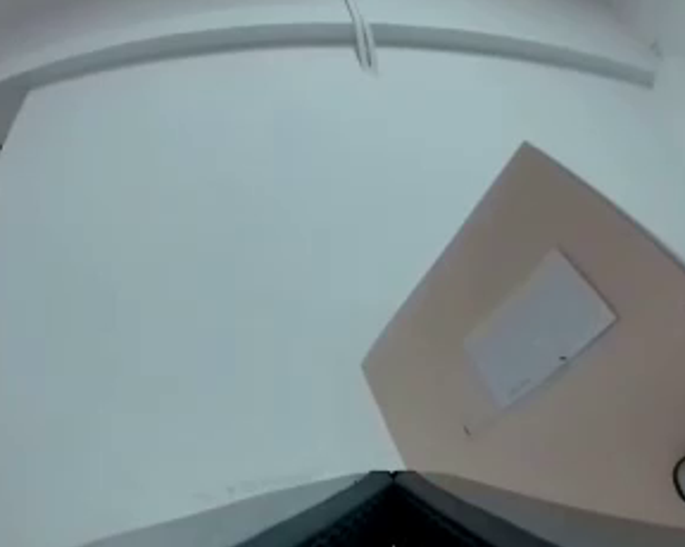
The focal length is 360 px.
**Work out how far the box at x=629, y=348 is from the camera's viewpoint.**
14.2 centimetres

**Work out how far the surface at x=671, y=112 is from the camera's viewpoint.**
105.8 centimetres

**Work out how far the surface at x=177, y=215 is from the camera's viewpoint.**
70.6 centimetres

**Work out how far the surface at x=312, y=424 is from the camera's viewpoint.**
54.6 centimetres

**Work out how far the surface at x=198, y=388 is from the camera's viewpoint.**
56.3 centimetres

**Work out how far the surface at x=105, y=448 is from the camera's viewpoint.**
51.1 centimetres

